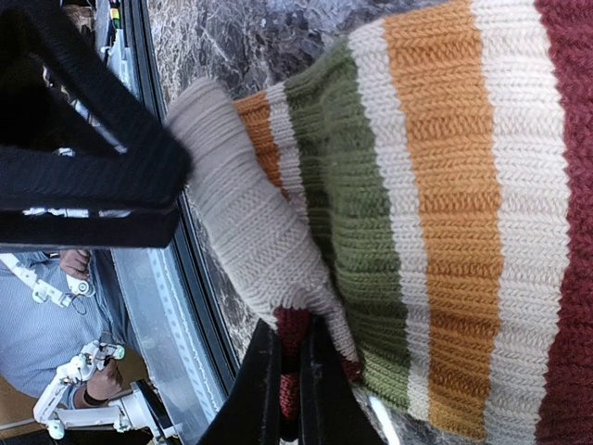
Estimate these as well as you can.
Compare the depth of the point at (47, 338) and the point at (304, 141). Which is farther? Use a full sentence.
=> Out of the point at (47, 338) and the point at (304, 141), the one further from the camera is the point at (47, 338).
How far away from the viewer does the point at (132, 361) sit? Use a full sentence.
=> The estimated depth of the point at (132, 361) from the camera is 82.3 cm.
Of the point at (455, 230) and the point at (314, 18), which one is farther from the camera? Use a full sentence.
=> Measured from the camera, the farther of the point at (314, 18) and the point at (455, 230) is the point at (314, 18).
Depth-wise, which is further back, the point at (109, 395) or the point at (45, 125)? Use a full sentence.
=> Of the two, the point at (109, 395) and the point at (45, 125), the farther is the point at (109, 395).
Could you tell me how far apart the point at (304, 141) and the point at (314, 18) really are? Use a full sentence.
=> The 3D distance between the point at (304, 141) and the point at (314, 18) comes to 3.8 cm.
How far do you reckon the point at (109, 395) is from the point at (455, 230)? Use a full sentence.
=> A straight line from the point at (109, 395) to the point at (455, 230) would be 101.4 cm long.
